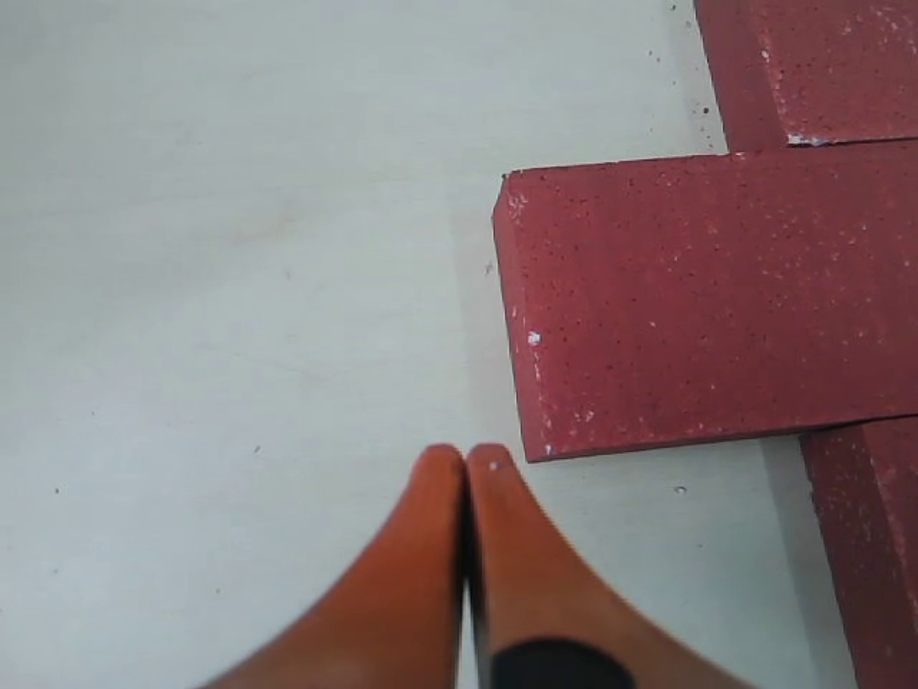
Aligning the TCP with the red bricks at pixel 703,287 requires a shift to the right.
The red bricks at pixel 703,287 sits 11 inches from the camera.
